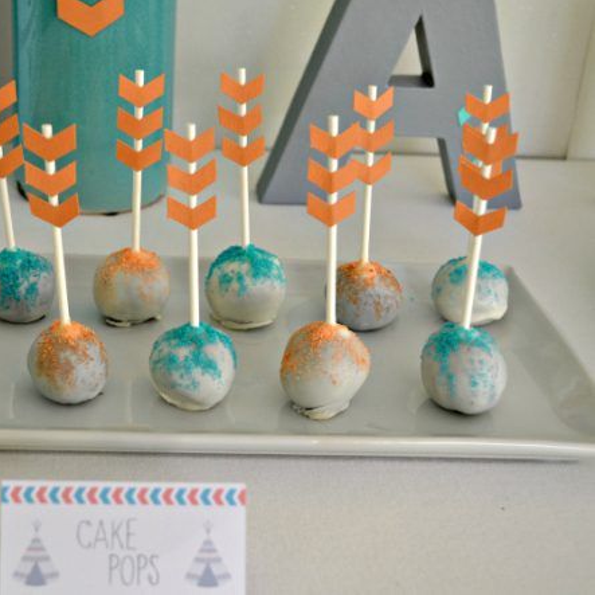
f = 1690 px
Question: Compute the depth of the orange chevron sticker seen at (90, 12) in camera coordinates. Give it in millimeters. Return JSON.
Answer: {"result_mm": 1067}

Question: Figure out whether the surface at (173, 501) or the surface at (18, 294) is nearer the camera. Return JSON.
Answer: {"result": "surface at (173, 501)"}

Question: From this vantage point, how far off is the surface at (44, 422)? Give it in millimeters. Return JSON.
Answer: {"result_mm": 881}

Question: Report the point-to-point distance between the surface at (44, 422) and the orange chevron sticker seen at (90, 12). Give it in millimeters. Return JSON.
Answer: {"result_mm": 307}

